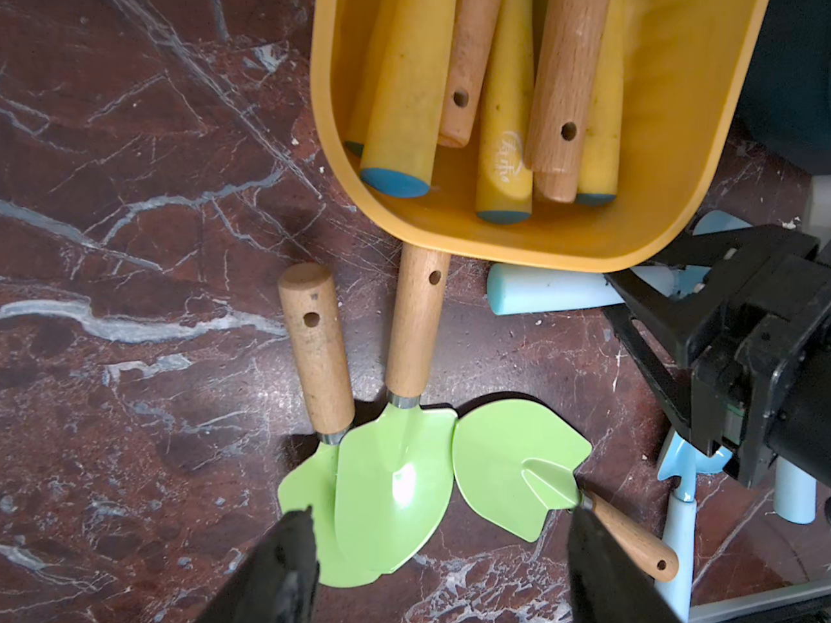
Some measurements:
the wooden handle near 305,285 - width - 2.2 centimetres
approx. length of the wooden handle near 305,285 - 8.2 centimetres
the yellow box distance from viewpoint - 19.3 centimetres
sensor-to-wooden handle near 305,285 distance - 17.8 centimetres
